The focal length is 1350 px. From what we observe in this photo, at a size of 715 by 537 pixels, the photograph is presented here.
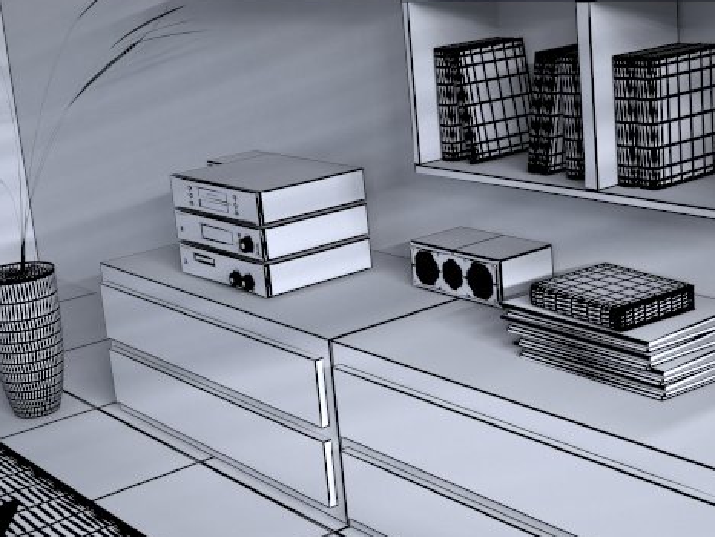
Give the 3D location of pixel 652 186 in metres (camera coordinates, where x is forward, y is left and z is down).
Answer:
(2.59, -0.57, -0.16)

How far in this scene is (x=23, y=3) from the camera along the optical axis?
527cm

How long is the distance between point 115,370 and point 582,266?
4.90ft

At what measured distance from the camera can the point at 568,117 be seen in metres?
2.72

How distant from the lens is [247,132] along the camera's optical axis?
4.16m

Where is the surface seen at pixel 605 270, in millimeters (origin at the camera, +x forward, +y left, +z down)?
(2783, -511, 4)

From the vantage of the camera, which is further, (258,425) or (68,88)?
(68,88)

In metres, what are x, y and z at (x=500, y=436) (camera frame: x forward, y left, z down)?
(2.57, -0.27, 0.32)

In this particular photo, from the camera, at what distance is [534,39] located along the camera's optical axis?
10.0 feet

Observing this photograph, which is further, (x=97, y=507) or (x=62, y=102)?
(x=62, y=102)

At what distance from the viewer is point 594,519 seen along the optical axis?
2413mm

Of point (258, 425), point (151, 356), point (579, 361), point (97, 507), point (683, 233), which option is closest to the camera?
point (97, 507)

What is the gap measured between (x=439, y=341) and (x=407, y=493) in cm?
33

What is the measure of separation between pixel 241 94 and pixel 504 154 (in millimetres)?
1330

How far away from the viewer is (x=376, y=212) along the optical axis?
372cm

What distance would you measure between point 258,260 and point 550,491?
3.72 ft

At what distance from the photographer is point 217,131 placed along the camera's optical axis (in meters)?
4.31

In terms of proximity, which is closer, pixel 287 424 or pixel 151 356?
pixel 287 424

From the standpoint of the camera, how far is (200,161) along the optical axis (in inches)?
175

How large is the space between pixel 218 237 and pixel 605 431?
142 centimetres

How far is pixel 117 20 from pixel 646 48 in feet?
8.21

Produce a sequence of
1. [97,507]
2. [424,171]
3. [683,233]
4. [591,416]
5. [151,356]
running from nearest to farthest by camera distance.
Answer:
[97,507], [591,416], [683,233], [424,171], [151,356]

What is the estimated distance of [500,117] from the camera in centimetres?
303
